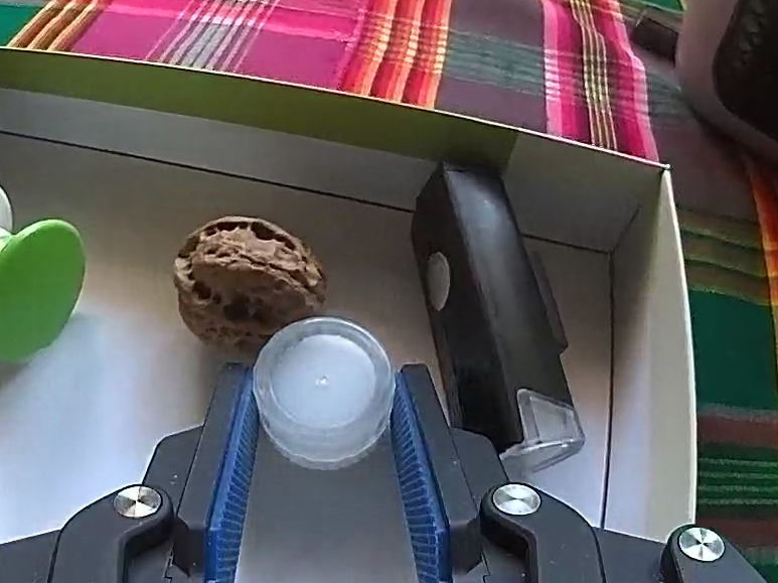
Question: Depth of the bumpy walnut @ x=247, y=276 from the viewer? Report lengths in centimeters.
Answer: 11.8cm

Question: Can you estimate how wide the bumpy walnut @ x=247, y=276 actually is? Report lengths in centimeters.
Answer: 2.9cm

